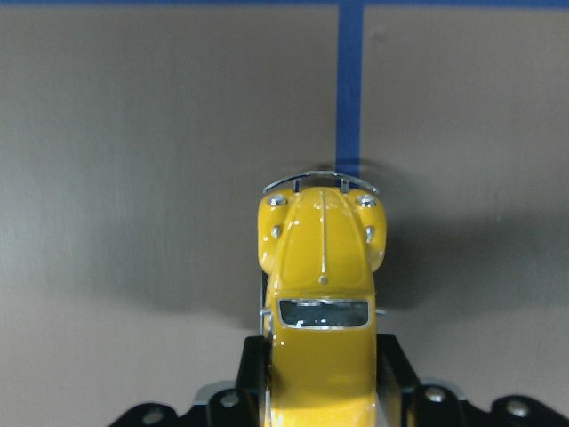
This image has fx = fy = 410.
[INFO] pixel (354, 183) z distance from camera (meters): 0.176
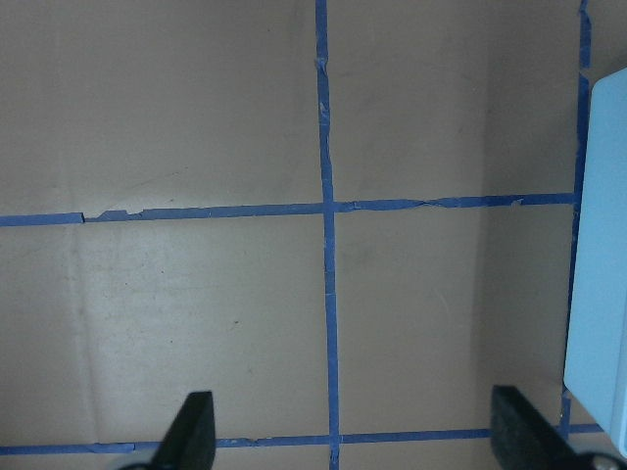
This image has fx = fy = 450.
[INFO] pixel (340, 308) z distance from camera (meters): 0.446
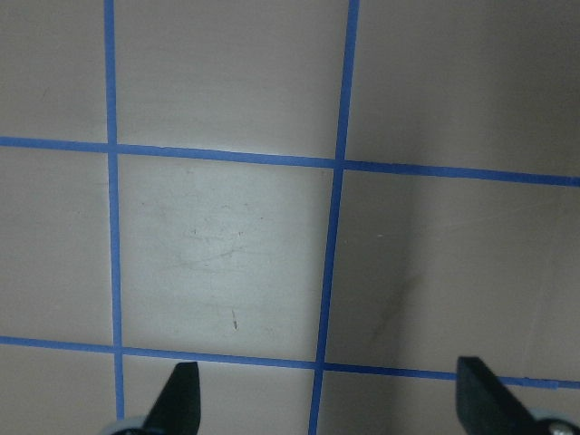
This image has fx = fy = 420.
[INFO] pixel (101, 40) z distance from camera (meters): 0.418
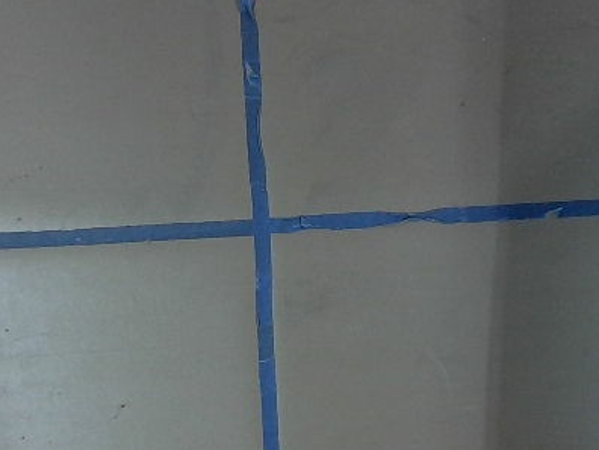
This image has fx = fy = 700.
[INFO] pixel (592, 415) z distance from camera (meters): 0.459
